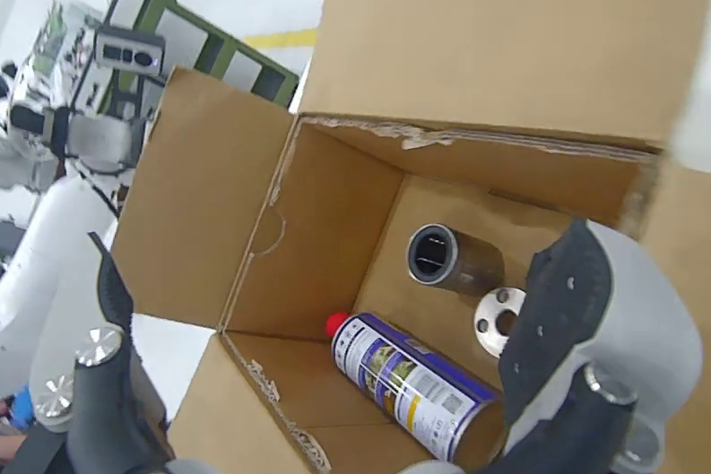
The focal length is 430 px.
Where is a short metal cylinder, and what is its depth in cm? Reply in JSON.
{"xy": [465, 258], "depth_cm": 34.4}
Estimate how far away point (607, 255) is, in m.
0.080
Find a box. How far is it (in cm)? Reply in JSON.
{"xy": [498, 83], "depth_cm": 22.6}
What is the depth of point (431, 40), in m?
0.272
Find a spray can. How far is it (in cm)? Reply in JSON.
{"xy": [434, 399], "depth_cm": 31.7}
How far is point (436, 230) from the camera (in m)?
0.364
